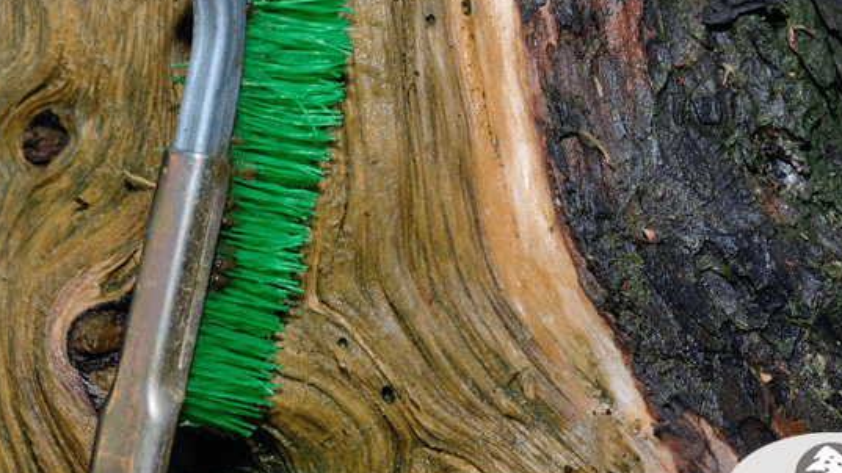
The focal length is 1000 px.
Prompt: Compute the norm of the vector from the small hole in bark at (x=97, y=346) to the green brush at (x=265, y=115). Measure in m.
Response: 0.032 meters

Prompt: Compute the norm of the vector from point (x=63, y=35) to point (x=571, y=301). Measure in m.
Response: 0.066 meters

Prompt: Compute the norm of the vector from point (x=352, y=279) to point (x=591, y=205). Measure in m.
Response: 0.028 meters

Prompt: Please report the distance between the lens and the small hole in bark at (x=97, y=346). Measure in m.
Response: 0.114 meters

